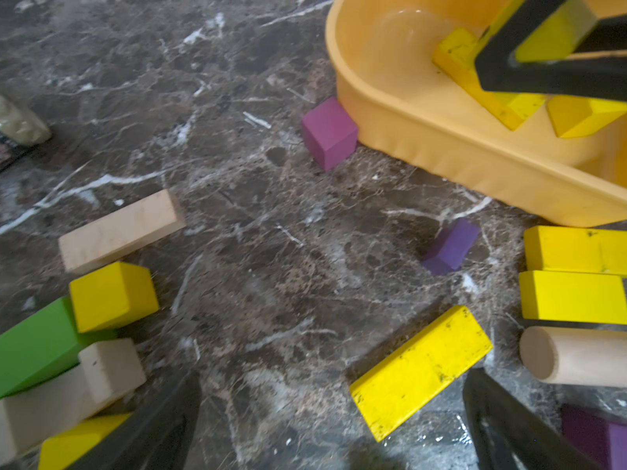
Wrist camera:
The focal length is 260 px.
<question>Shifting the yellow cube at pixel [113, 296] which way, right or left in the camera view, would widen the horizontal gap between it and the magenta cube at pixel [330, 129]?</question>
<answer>left</answer>
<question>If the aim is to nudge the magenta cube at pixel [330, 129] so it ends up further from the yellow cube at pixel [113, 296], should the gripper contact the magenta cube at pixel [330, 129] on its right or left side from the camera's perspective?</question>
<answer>left</answer>
